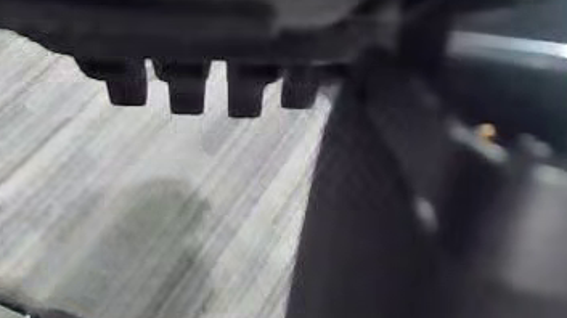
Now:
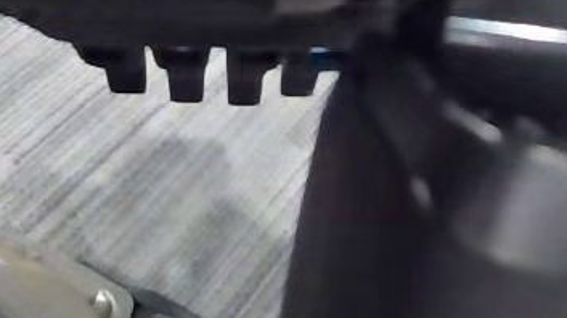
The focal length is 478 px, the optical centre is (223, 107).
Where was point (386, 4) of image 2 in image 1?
on the gripper
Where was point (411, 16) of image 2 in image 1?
on the gripper
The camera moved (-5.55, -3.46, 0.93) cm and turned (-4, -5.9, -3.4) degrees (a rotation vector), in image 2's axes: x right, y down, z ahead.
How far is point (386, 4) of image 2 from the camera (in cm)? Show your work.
In image 1: it moves with the camera, so can't triangulate
Depth by eye ~ 5.5 cm
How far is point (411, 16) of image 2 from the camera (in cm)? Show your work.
In image 1: it moves with the camera, so can't triangulate
Depth by eye ~ 5.3 cm
